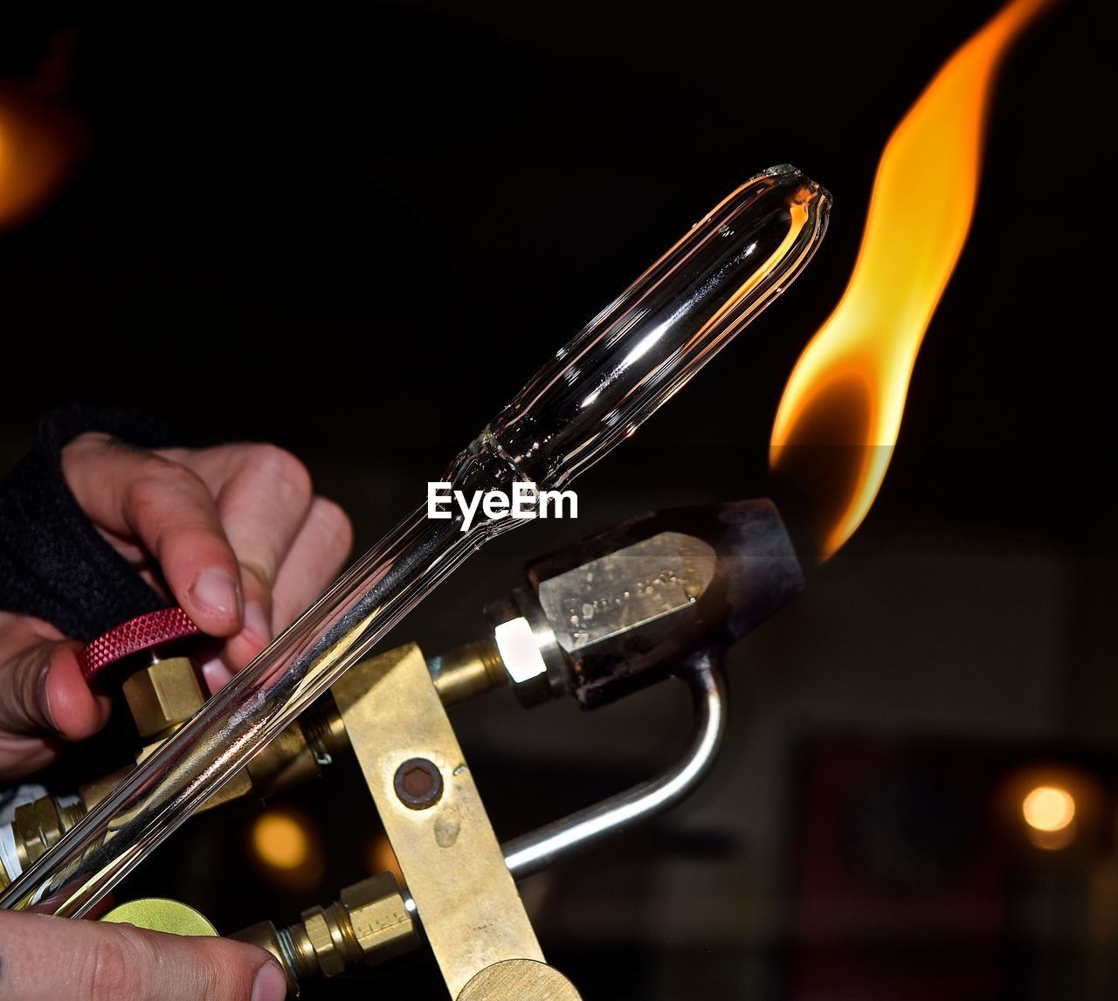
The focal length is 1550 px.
Is the brass nut seen at column 163, row 694 more distant from the camera than 30 inches? -> no
I'm trying to tell which is farther from the camera, the brass fitting seen at column 340, row 933 or the spot at column 149, row 472. -> the spot at column 149, row 472
How far away from the viewer does the brass hex nut seen at column 378, row 917 sit, in inches? No need to be exact. -> 14 inches
Tell me how far it is between the brass hex nut seen at column 378, row 917 and the chrome tube seen at column 639, row 794. (Unit: inches) No need to be exact. -> 3 inches
